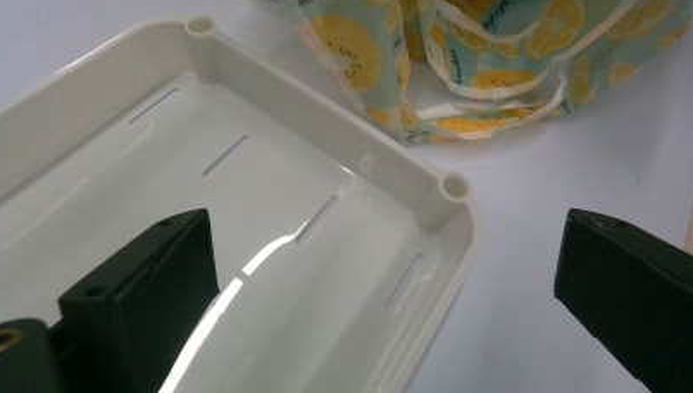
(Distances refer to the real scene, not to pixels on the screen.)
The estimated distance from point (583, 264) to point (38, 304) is 206 millimetres.
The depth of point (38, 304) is 162 millimetres.
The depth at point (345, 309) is 178 millimetres.
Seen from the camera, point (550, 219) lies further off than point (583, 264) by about 137 millimetres.
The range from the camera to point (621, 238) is 75 millimetres.
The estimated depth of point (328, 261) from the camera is 188 millimetres.
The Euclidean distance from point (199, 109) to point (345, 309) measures 142 millimetres.
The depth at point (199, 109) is 220 millimetres.
